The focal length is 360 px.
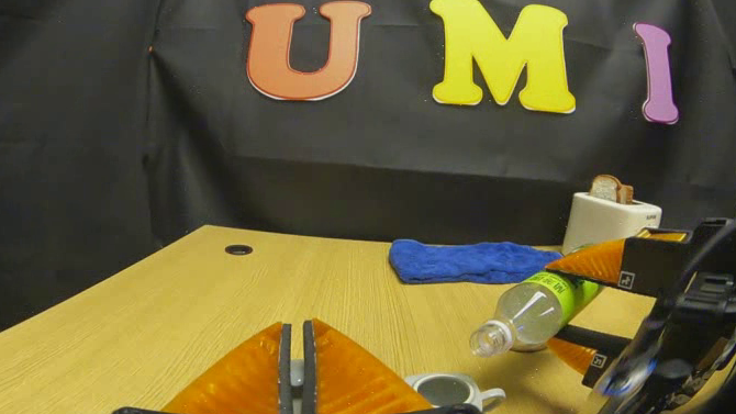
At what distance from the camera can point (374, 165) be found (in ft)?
2.526

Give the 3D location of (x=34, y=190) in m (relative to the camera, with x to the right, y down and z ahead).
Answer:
(-0.722, -0.021, 0.501)

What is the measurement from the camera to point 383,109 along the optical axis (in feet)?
2.505

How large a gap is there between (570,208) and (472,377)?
1.907 feet

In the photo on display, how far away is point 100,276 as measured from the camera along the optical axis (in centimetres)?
68.8

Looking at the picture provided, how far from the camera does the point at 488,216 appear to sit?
76.2cm

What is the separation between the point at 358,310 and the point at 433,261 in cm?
21.2

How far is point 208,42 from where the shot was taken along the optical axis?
2.513ft

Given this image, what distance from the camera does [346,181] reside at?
785 millimetres

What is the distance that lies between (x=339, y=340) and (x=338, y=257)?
0.541m

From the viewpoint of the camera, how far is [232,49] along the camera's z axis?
2.555 feet

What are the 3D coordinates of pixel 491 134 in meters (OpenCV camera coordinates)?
(0.283, -0.175, 0.733)

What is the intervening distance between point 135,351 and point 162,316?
3.34 inches

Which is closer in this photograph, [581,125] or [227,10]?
[581,125]

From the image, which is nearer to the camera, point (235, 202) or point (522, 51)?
point (522, 51)

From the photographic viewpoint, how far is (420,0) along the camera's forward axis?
0.718 metres
